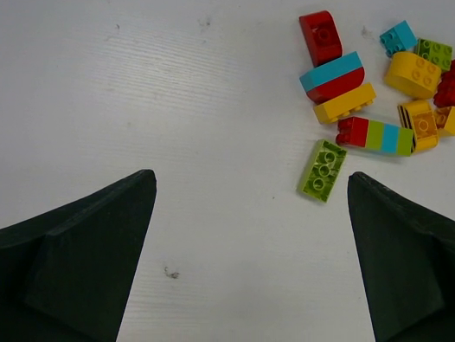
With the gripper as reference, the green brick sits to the right.
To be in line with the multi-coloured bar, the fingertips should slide 13.1 centimeters right.
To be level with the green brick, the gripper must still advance 13.2 centimeters.
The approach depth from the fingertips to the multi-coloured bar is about 15.9 centimeters.
